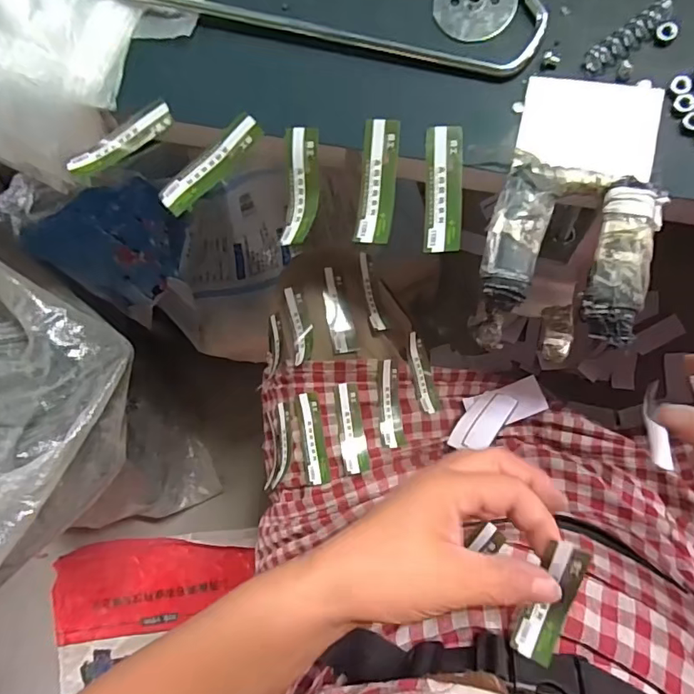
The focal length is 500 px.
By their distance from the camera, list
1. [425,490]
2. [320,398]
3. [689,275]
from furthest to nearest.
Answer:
[689,275]
[320,398]
[425,490]

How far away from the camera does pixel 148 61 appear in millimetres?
337

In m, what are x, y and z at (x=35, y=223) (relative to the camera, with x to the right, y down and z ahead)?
(-0.391, -0.154, 0.670)

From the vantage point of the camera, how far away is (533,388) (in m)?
0.463

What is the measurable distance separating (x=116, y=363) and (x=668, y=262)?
98.4cm

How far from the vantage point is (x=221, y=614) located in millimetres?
236

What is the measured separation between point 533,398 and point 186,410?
24.62 inches

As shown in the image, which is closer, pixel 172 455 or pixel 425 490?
pixel 425 490

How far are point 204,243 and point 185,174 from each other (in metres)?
0.538

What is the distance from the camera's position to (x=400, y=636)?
284mm

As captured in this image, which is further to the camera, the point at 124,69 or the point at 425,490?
the point at 124,69

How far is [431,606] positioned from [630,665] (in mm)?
131

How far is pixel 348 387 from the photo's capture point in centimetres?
41.4

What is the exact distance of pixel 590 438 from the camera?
443 mm

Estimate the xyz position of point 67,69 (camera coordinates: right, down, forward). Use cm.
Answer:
(-17.5, -17.4, 33.7)

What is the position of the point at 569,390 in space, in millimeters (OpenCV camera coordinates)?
(367, 73, 789)

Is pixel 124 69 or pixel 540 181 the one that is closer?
pixel 540 181

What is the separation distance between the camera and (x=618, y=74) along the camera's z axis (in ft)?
0.885

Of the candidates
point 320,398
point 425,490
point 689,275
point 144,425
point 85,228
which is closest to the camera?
point 425,490

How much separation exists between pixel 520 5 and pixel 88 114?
10.94 inches

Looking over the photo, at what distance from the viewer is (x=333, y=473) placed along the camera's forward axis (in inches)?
16.02

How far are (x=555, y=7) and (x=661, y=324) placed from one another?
0.629 meters

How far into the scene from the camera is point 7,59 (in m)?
0.345
